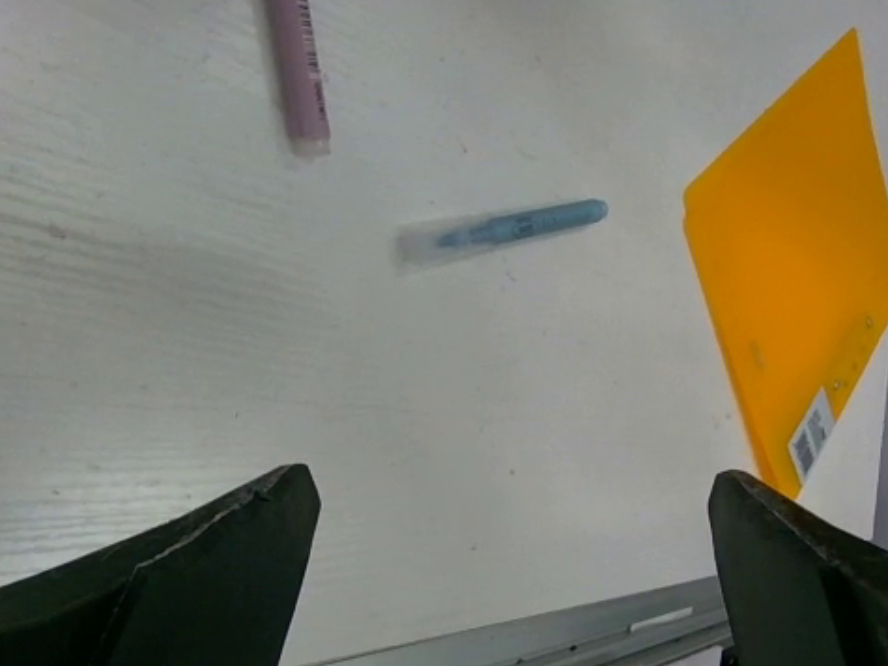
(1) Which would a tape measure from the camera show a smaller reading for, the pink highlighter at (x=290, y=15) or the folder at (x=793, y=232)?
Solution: the pink highlighter
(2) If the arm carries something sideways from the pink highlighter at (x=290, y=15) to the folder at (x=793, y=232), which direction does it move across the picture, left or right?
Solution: right
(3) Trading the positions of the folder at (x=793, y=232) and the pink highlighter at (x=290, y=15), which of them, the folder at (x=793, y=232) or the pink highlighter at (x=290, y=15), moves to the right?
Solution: the pink highlighter
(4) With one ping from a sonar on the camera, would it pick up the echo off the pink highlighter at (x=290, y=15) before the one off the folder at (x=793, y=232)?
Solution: yes
